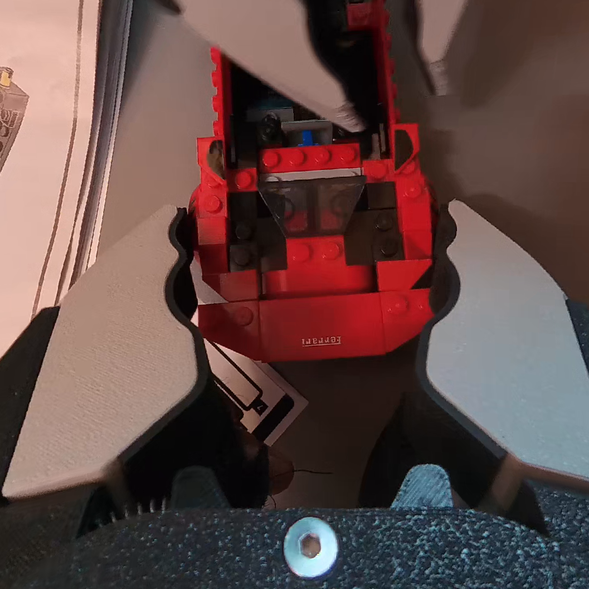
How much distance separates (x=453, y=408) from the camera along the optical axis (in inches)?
2.78

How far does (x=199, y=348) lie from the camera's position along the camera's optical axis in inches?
3.24

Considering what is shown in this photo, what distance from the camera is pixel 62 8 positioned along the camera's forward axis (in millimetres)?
137

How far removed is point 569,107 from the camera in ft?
0.485

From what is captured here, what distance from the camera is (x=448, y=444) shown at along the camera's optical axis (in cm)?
7.2

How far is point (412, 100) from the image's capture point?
150mm

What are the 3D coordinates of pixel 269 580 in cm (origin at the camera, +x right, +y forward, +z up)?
(-0.2, 5.2, -2.9)

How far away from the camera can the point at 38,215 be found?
0.152 m

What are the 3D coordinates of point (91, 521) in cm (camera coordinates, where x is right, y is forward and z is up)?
(-2.6, 6.3, -2.8)

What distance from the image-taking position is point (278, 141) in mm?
135

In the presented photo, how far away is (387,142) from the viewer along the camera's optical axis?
0.429 feet

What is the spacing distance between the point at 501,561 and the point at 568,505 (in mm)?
15

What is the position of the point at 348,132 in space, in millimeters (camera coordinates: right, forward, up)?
(18, 136, 52)
